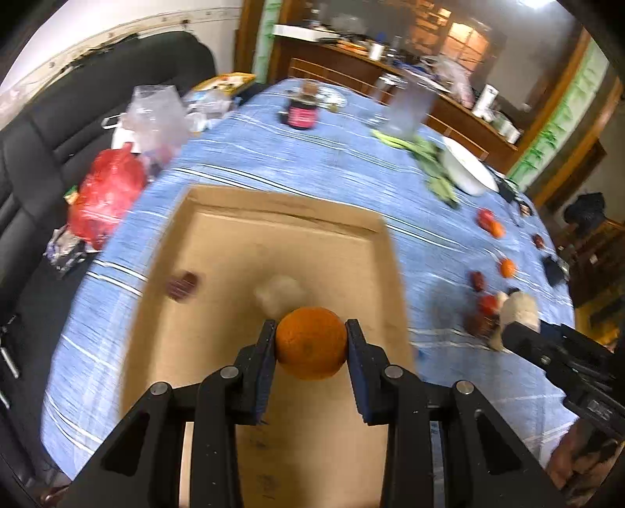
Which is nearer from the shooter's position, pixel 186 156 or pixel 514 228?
pixel 186 156

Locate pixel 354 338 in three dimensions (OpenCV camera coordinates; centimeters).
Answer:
(1.9, 3.3, 10.0)

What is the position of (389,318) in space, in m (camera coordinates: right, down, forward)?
(0.070, 0.049, 0.205)

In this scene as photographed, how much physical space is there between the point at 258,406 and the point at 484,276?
1.172 ft

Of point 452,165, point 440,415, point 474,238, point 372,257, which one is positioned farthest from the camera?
point 452,165

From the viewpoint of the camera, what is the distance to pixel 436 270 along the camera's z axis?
268mm

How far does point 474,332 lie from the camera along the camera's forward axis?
22.7 cm

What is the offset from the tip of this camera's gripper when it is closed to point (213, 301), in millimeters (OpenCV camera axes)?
(-82, -3, 56)

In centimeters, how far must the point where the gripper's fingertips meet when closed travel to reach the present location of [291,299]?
5.4

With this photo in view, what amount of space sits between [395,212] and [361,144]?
166 millimetres

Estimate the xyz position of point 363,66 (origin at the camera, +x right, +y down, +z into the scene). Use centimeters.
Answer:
(20.8, -79.8, 71.4)

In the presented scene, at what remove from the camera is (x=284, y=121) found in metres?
0.359

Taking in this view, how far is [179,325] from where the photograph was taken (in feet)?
0.550

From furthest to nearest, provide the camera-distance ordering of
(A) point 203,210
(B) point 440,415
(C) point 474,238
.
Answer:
(C) point 474,238, (A) point 203,210, (B) point 440,415

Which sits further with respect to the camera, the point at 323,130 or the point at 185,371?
the point at 323,130

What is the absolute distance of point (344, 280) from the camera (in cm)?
23.1

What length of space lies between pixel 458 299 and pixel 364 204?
6.74 inches

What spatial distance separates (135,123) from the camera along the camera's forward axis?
421 mm

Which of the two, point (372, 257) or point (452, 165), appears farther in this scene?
point (452, 165)

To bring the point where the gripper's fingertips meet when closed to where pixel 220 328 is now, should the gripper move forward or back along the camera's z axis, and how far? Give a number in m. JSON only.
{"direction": "forward", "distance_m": 0.045}

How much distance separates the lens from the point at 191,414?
0.211ft

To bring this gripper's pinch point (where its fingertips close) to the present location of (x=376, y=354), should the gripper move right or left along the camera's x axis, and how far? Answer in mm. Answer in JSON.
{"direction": "right", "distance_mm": 26}

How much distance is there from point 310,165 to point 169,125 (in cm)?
49.6

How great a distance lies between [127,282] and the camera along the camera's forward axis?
168 mm

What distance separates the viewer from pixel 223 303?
0.188 meters

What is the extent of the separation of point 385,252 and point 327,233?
64 millimetres

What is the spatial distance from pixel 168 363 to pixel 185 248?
0.107m
